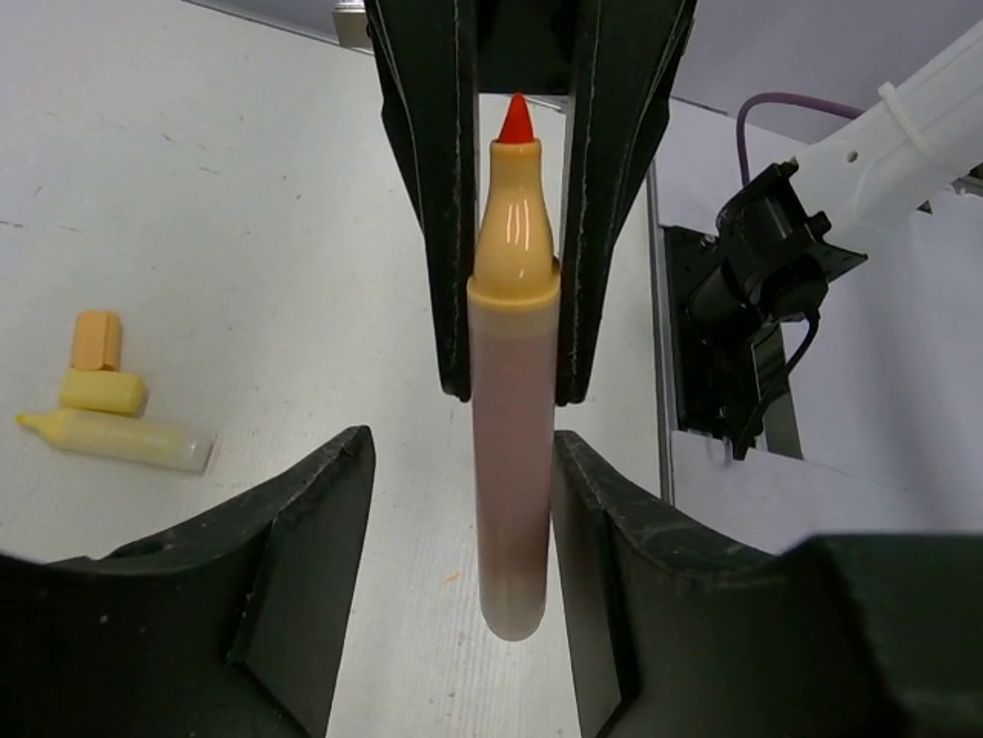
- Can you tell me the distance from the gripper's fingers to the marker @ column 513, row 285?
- 7.0 cm
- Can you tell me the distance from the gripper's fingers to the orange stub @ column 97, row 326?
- 31.3 cm
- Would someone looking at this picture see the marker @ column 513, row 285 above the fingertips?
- yes
